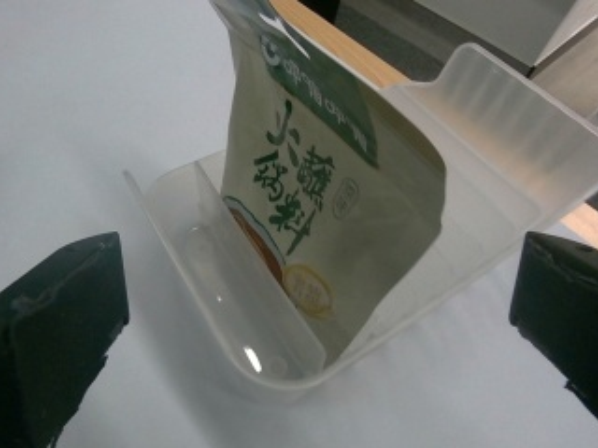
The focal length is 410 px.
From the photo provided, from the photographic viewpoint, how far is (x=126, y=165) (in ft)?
0.968

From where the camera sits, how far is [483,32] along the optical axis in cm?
156.5

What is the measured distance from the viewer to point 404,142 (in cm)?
11.6

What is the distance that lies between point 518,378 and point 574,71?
1.853 meters

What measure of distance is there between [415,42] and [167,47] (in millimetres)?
1495

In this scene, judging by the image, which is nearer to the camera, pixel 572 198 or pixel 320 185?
pixel 320 185

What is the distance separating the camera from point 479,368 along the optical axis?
0.243m

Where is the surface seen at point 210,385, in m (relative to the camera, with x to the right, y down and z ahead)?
(-0.048, 0.088, 0.219)

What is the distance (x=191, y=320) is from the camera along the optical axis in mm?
238

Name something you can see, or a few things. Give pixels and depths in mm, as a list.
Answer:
- bin [486, 120]: 277 mm

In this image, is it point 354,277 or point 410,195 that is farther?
point 354,277

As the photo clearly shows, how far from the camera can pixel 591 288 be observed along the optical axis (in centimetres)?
7.1

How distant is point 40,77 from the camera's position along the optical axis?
13.09 inches

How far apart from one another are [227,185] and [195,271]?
74mm

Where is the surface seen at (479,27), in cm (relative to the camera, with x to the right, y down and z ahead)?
(68.6, -75.1, 156.4)

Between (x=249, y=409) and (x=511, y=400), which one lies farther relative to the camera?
(x=511, y=400)

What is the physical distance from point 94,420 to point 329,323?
134 mm

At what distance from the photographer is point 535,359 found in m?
0.251
